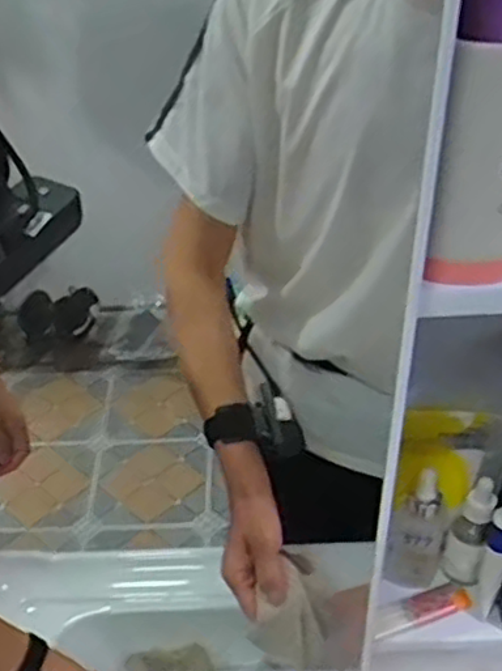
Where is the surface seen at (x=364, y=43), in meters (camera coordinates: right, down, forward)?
(0.087, -0.221, 0.676)

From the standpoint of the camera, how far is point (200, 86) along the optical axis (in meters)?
0.762

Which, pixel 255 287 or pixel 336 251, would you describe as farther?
pixel 255 287

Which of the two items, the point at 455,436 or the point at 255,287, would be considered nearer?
the point at 455,436

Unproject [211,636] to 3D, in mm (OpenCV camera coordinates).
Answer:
(-45, 344, 890)

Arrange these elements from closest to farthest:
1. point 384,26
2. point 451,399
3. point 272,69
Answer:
point 451,399, point 384,26, point 272,69

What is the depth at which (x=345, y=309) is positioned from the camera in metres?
0.734

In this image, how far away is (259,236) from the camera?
834 mm

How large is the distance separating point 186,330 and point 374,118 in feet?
0.810

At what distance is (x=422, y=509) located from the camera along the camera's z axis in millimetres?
543

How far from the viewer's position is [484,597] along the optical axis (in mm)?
554

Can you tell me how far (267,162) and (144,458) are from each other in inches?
59.08

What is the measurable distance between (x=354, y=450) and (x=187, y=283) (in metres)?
0.263

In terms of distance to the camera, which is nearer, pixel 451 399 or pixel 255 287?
pixel 451 399

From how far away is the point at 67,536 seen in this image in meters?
1.916

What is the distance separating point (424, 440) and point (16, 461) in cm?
64.8

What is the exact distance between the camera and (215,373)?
0.766 meters

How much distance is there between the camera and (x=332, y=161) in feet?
2.386

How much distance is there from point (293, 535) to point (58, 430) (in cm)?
136.2

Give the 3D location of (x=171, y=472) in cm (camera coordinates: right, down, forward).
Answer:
(-20.9, 36.3, 211.0)

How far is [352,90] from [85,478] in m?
1.604

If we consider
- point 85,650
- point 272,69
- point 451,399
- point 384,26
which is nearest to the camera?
point 451,399

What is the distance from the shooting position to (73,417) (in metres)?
2.204
